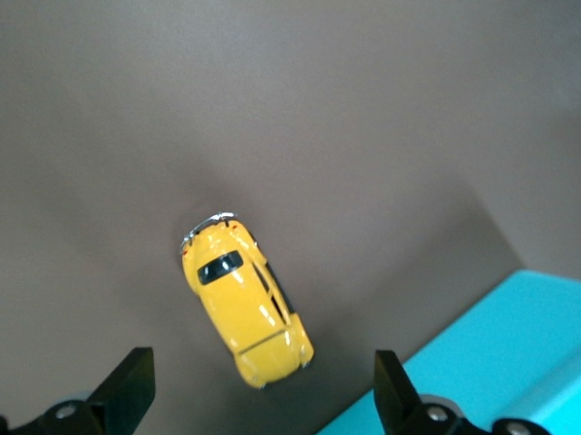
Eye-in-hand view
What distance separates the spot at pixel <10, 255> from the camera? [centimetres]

22.5

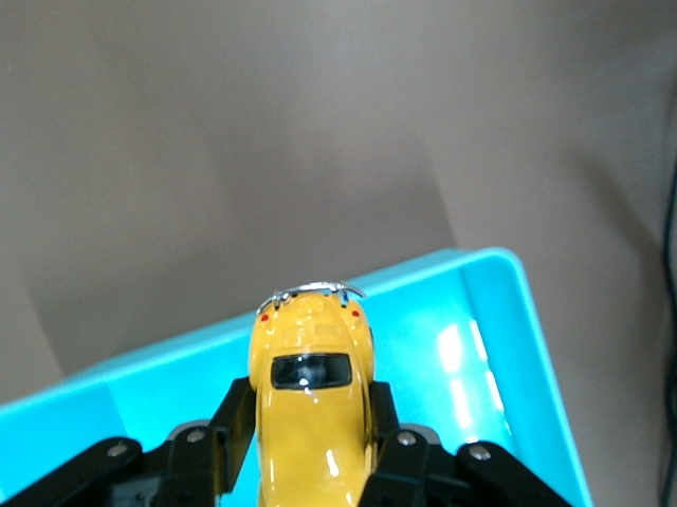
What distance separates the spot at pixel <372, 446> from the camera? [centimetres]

13.8

